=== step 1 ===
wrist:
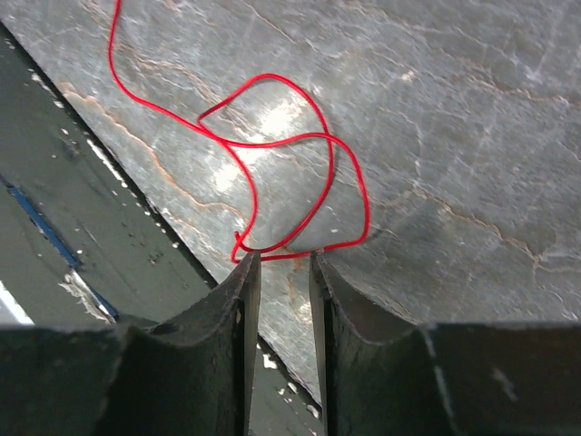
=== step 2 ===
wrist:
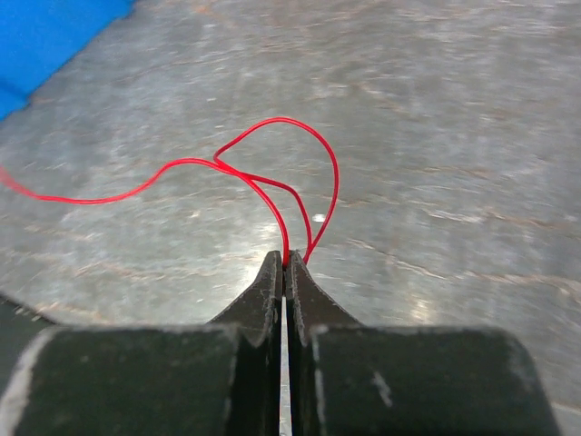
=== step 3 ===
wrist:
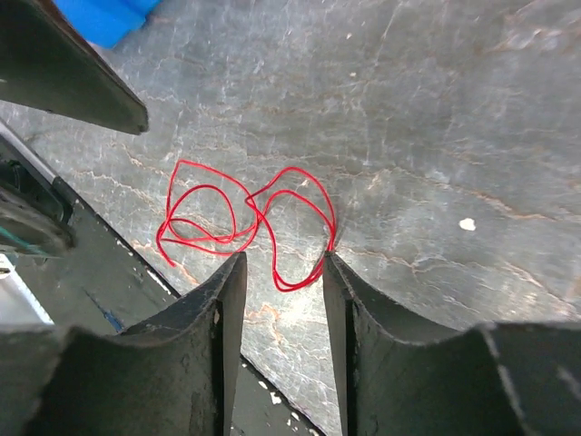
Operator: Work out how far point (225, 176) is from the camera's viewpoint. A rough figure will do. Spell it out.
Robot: Two hundred sixty-one millimetres.
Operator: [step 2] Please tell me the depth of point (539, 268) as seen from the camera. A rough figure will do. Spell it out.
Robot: Two hundred seventeen millimetres.
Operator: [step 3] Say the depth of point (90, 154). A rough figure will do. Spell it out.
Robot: Three hundred thirty-nine millimetres.
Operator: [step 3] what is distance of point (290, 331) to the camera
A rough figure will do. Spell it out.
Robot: Two hundred twenty-eight millimetres.
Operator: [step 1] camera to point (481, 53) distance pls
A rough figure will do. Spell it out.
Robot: One hundred twenty-four millimetres.
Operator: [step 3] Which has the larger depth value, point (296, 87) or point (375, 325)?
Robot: Point (296, 87).
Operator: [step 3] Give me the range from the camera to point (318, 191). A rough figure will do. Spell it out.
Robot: Two hundred twenty-five millimetres.
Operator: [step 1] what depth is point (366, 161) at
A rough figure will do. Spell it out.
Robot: One hundred forty-three millimetres.
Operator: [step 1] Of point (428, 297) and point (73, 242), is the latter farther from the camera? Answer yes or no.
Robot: Yes.
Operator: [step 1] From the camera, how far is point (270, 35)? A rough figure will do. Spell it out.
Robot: One hundred forty-four millimetres.
